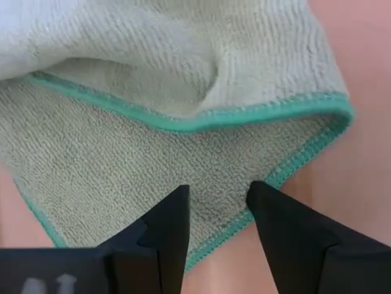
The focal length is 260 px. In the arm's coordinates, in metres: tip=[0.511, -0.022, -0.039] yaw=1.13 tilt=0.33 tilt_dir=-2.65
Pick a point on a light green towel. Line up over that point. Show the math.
Light green towel: at (178, 155)
Where the gripper would land: (224, 191)
Offset right in the image ≈ -0.020 m
Offset up in the image ≈ 0.015 m
Image right, in the arm's axes = (cos(yaw), sin(yaw)) = (cos(1.13), sin(1.13)) = (0.427, 0.904)
Image up, in the arm's axes = (-sin(yaw), cos(yaw)) = (-0.904, 0.427)
Move = offset right × image right + offset up × image up = -0.020 × (0.427, 0.904) + 0.015 × (-0.904, 0.427) = (-0.022, -0.012) m
New position = tip + move = (0.511, -0.022) + (-0.022, -0.012) = (0.489, -0.034) m
Distance to move = √((-0.022)² + (-0.012)²) = 0.025 m
Lined up to begin with (within 0.02 m)? 0.025 ≥ 0.02, so no
